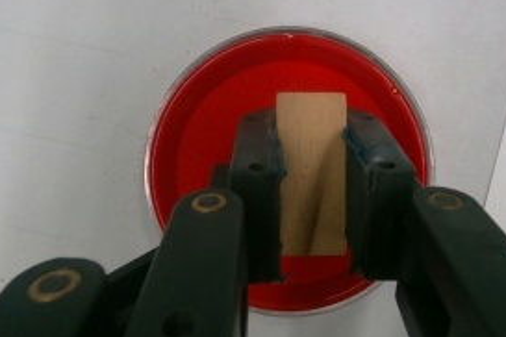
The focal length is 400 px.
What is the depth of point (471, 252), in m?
0.062
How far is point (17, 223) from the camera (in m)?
0.127
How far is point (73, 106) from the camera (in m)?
0.125
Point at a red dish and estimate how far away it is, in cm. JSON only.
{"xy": [267, 62], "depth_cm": 10.9}
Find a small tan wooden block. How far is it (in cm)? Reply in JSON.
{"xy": [310, 112], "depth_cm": 9.3}
